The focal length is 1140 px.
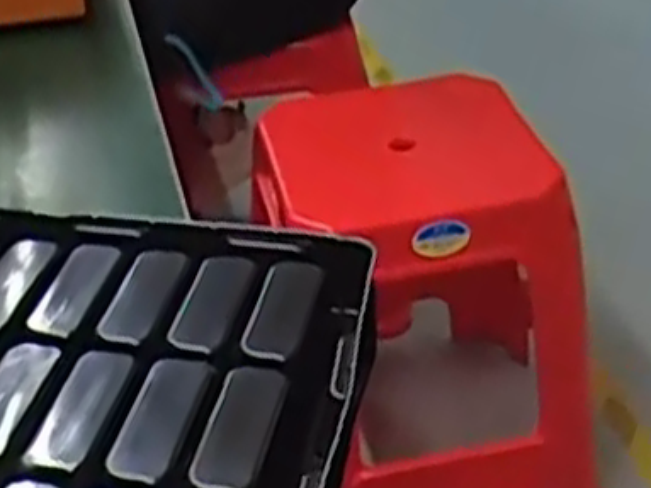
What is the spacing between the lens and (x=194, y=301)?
0.476m

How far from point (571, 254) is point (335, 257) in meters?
0.754

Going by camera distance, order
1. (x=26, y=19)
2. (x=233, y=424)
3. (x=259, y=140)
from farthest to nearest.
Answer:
(x=259, y=140) > (x=26, y=19) > (x=233, y=424)

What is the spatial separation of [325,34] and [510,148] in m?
0.368

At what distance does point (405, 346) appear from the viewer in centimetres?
158.3

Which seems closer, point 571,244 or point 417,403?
point 571,244

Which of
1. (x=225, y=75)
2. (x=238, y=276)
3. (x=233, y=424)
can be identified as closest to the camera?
(x=233, y=424)

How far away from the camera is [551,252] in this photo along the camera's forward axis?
1214mm

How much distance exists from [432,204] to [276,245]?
0.867 metres

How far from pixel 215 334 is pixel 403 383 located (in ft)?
3.765

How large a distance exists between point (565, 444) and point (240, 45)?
675 millimetres

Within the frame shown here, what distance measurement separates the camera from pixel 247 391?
435 millimetres

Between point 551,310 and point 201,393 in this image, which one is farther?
point 551,310

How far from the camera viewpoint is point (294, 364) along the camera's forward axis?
0.452m

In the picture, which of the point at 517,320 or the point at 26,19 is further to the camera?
the point at 517,320

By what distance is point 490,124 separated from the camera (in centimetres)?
125.1

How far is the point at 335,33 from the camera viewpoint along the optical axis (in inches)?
60.05

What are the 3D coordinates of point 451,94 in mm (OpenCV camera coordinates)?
(144, -171, 1305)

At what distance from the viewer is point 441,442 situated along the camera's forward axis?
1.637m

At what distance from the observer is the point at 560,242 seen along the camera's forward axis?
3.975 ft

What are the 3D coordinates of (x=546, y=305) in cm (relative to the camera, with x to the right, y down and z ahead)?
(24.4, 6.8, 126.4)

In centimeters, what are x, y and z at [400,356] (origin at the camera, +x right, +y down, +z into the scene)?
(10.2, 15.4, 156.4)

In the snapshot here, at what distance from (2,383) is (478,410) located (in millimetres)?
1235
